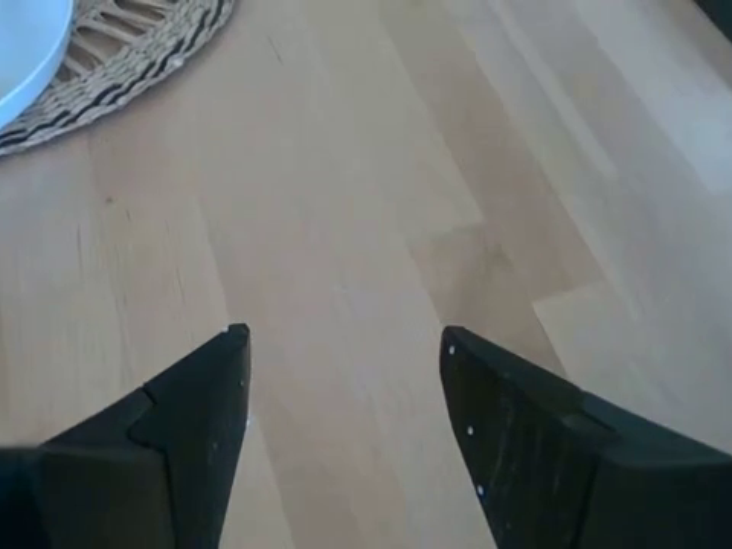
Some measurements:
**Question:** Compute the x-y correction (end-effector frame, no approach) needed to point the gripper at the white plate at (11, 40). Round it.
**Answer:** left 7 inches, up 3 inches

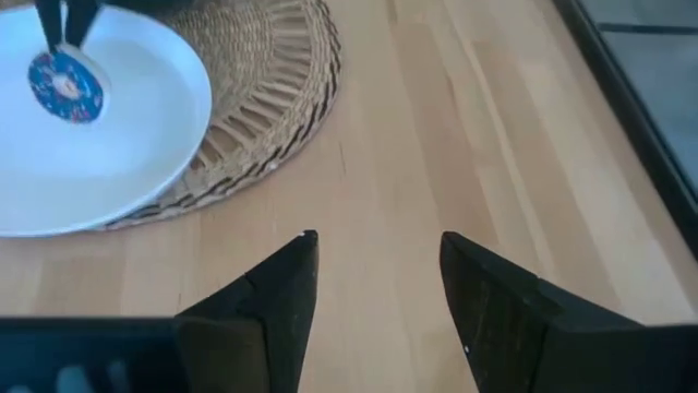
**Question:** Compute the x-y correction (end-effector frame, no approach) needed to point the gripper at the blue sprinkled donut at (67, 87). Round it.
**Answer:** left 7 inches, up 2 inches

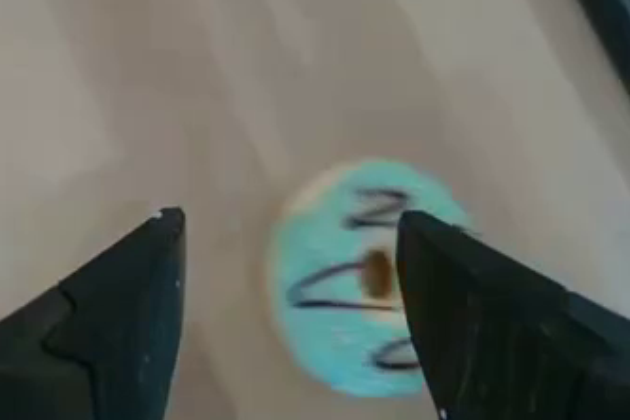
**Question:** Compute the x-y correction (end-effector frame, no approach) needed to point the gripper at the blue donut at (339, 309). Round it.
**Answer:** right 1 inch, down 3 inches

